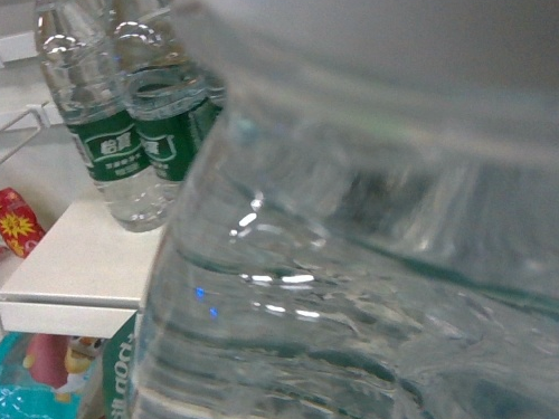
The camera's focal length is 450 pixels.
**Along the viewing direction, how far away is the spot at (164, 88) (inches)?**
Around 12.5 in.

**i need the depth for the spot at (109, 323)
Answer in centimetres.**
It's 35.8 cm away.

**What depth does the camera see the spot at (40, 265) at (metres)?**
That's 0.411 m.

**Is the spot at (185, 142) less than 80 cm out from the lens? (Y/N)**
Y.

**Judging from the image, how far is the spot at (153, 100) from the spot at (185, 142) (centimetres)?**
3.7 cm

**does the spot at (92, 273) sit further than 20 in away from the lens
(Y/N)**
N.

